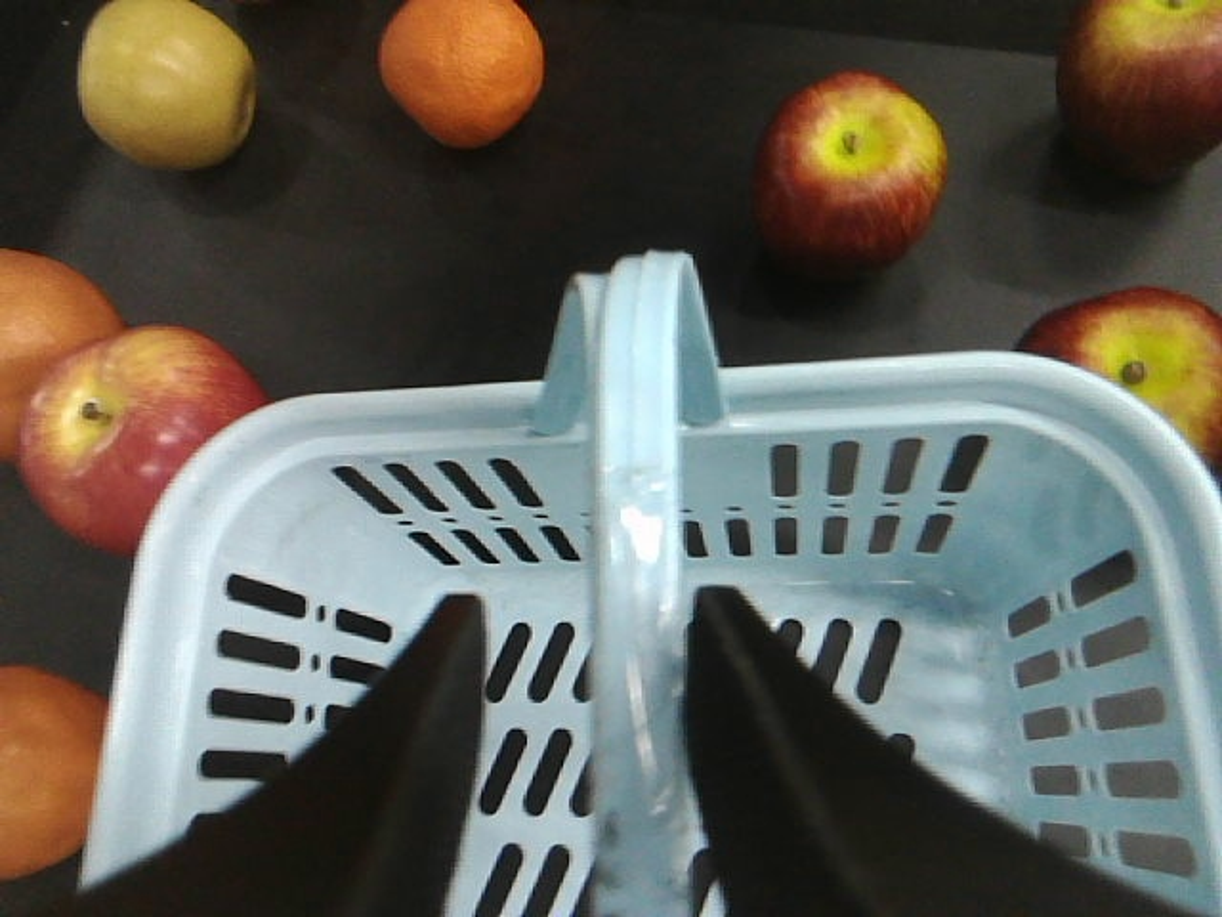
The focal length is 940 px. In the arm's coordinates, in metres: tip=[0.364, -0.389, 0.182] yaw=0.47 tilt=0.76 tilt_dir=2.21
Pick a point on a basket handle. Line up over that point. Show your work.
Basket handle: at (655, 363)
Spot straight below the gripper: (595, 659)
Gap right in the picture ≈ 0.009 m
Gap up in the picture ≈ 0.042 m
Picture right, in the arm's axes = (cos(yaw), sin(yaw)) = (cos(0.47), sin(0.47)) = (0.892, 0.453)
Picture up, in the arm's axes = (-sin(yaw), cos(yaw)) = (-0.453, 0.892)
Move = gap right * picture right + gap up * picture up = 0.009 * (0.892, 0.453) + 0.042 * (-0.453, 0.892) = (-0.011, 0.042) m
New position = tip + move = (0.364, -0.389) + (-0.011, 0.042) = (0.353, -0.347) m
Length of the move = sqrt((-0.011)^2 + 0.042^2) = 0.043 m
Lined up to begin with (within 0.02 m)? 0.043 >= 0.02, so no
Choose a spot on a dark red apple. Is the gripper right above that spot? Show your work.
Dark red apple: at (1138, 62)
Spot straight below the gripper: (595, 659)
Gap right in the picture ≈ 0.174 m
Gap up in the picture ≈ 0.226 m
Picture right, in the arm's axes = (cos(yaw), sin(yaw)) = (cos(0.47), sin(0.47)) = (0.892, 0.453)
Picture up, in the arm's axes = (-sin(yaw), cos(yaw)) = (-0.453, 0.892)
Move = gap right * picture right + gap up * picture up = 0.174 * (0.892, 0.453) + 0.226 * (-0.453, 0.892) = (0.053, 0.280) m
New position = tip + move = (0.364, -0.389) + (0.053, 0.280) = (0.417, -0.109) m
Length of the move = sqrt(0.053^2 + 0.280^2) = 0.285 m
Lined up (within 0.02 m)? 0.285 >= 0.02, so no
